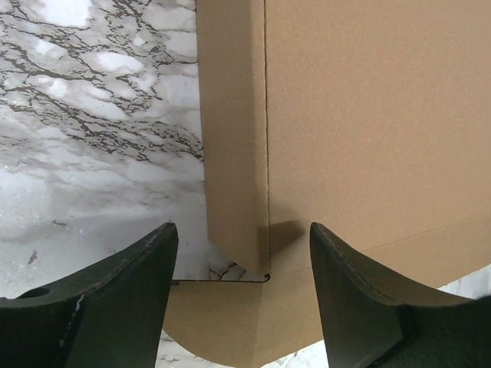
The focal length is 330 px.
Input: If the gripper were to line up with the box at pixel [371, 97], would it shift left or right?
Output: right
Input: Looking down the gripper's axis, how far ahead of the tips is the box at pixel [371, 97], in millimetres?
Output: 55 mm
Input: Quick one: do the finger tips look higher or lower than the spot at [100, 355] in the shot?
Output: higher
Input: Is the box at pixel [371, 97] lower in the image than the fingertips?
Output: no
